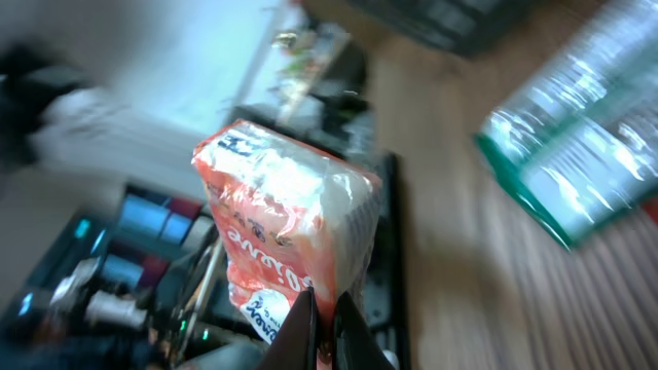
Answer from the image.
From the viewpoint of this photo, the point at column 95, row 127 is 0.304 m away.
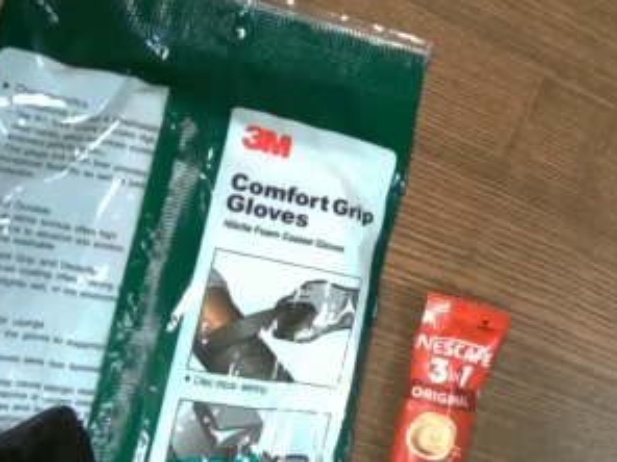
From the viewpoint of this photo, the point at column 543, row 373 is 0.257 m away.
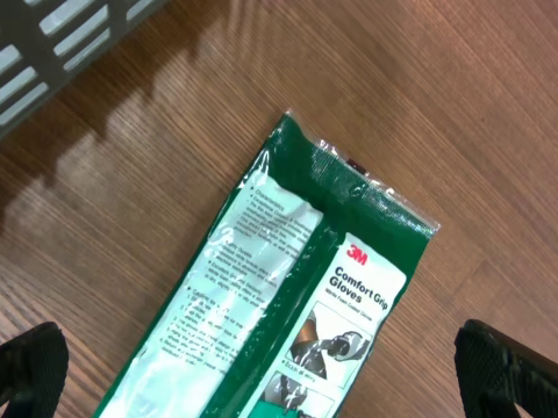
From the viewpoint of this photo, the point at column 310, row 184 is 0.239 m away.
